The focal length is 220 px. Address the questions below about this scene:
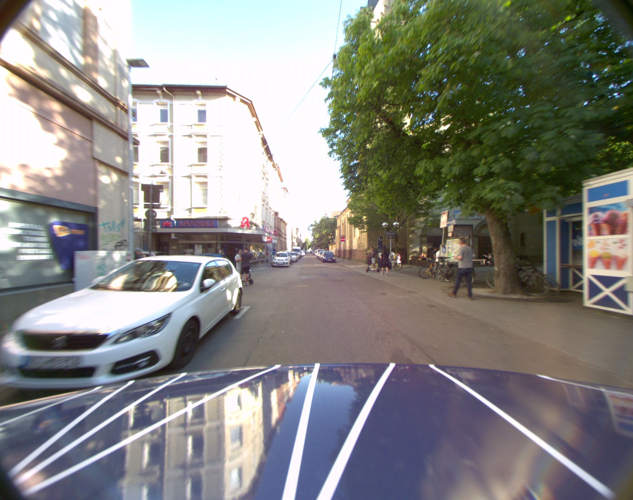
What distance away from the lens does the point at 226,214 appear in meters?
18.7

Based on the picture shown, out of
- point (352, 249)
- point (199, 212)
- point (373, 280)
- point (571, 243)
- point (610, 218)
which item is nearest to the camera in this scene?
point (610, 218)

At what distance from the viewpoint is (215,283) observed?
14.5 feet

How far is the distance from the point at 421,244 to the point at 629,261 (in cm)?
1943

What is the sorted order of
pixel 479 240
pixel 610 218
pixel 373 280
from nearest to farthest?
pixel 610 218, pixel 373 280, pixel 479 240

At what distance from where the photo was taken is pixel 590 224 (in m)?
5.11

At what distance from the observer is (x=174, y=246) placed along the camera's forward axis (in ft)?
61.0

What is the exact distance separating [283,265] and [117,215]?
15.1 m

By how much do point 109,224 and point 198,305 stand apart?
201 inches

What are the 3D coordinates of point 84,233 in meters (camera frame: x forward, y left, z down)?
(5.65, 5.93, -0.48)

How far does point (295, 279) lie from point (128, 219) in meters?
8.07

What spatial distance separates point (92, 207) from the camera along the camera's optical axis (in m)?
5.78

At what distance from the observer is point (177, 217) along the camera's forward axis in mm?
18395

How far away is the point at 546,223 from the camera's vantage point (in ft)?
24.7

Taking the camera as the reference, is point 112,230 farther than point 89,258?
Yes

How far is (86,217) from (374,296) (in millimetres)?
8644

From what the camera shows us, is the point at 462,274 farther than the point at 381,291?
No

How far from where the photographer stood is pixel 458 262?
673 centimetres

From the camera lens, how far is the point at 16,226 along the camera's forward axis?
4.37m

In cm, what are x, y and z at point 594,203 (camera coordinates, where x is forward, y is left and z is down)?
(505, -627, -110)

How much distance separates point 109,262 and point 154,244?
1533cm

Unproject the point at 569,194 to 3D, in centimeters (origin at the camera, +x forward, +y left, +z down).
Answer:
(604, -685, -156)

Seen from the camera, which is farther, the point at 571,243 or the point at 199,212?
the point at 199,212
